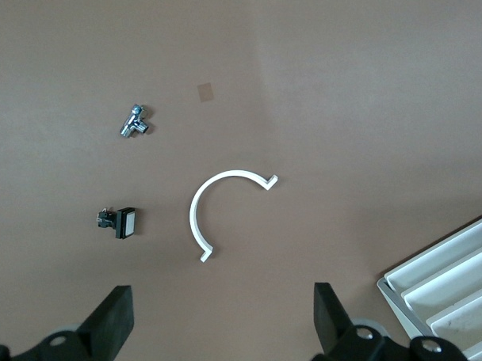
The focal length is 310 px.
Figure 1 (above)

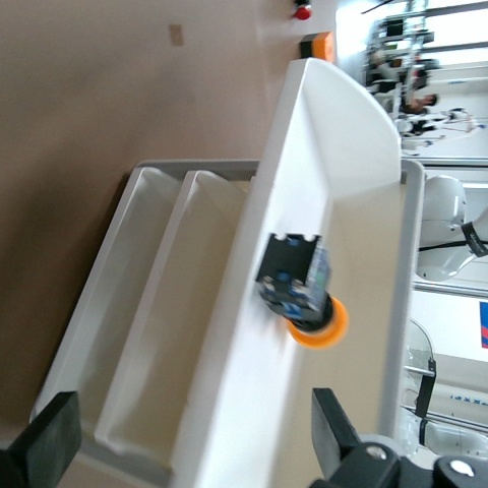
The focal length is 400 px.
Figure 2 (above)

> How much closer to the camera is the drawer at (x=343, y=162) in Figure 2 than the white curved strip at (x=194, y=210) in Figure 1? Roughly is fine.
23cm
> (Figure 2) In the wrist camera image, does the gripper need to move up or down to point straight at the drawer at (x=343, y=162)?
up
